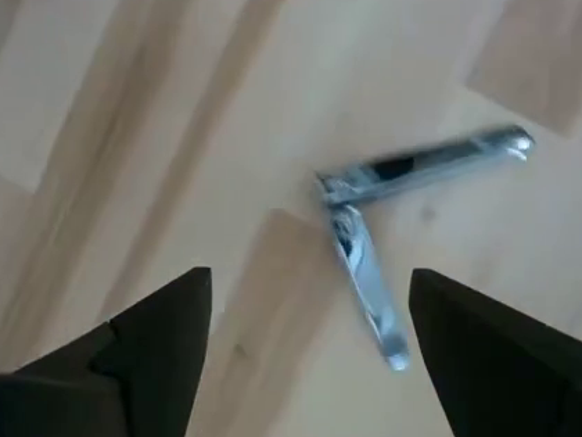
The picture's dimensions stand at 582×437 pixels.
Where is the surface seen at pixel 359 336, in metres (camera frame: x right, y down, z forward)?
(0.028, 0.049, 0.189)

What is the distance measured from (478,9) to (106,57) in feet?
0.479

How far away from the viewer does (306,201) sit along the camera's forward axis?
18.0 cm

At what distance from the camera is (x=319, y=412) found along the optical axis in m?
0.193

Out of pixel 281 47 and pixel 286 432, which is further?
pixel 286 432

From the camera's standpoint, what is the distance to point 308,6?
17.1cm

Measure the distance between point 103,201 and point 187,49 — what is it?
0.070 meters

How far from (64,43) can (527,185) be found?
0.192 meters

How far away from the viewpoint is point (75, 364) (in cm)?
6.0

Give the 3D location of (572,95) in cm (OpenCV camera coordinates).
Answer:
(11.1, -4.9, 17.9)

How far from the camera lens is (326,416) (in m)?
0.193

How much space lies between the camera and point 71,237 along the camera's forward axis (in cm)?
17.9

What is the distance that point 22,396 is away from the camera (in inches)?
1.51

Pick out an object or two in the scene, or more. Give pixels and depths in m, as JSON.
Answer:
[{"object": "silvery metal nail clipper", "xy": [365, 271], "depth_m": 0.182}]

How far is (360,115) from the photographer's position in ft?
0.582

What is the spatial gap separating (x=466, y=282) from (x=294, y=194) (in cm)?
7.9
